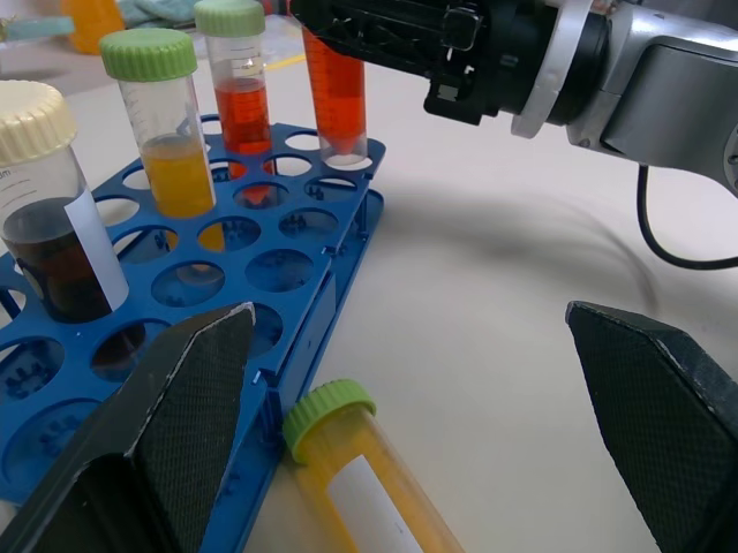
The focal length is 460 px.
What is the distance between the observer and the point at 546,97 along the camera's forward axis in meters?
0.191

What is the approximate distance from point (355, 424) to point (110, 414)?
0.360ft

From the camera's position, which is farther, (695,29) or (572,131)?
(572,131)

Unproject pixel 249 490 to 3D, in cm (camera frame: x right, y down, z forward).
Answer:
(-4.2, 7.5, 16.0)

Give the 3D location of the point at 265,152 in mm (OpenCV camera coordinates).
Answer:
(-62, -75, 272)

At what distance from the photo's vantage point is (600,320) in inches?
3.47

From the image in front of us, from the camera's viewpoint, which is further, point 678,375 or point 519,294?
point 519,294

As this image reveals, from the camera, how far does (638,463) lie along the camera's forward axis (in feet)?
0.248

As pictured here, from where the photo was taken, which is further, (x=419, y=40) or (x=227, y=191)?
(x=227, y=191)

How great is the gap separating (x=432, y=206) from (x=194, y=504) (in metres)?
0.264

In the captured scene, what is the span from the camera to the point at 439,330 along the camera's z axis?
0.225 meters

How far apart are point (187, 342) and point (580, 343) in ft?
0.256

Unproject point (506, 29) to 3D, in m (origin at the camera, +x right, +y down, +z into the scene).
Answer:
(0.055, -0.099, 0.181)

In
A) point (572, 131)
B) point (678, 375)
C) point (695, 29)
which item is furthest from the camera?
point (572, 131)

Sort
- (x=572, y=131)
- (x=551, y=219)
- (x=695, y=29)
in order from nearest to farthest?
(x=695, y=29)
(x=572, y=131)
(x=551, y=219)

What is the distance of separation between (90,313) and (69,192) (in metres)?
0.045

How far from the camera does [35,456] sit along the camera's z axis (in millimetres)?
137

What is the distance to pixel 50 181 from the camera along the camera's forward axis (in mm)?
132

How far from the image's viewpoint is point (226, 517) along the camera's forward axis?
0.152 meters

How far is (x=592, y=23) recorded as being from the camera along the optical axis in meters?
0.183

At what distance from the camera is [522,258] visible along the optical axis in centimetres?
27.2

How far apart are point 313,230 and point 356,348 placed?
61 millimetres

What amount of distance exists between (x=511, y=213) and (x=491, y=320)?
105 millimetres
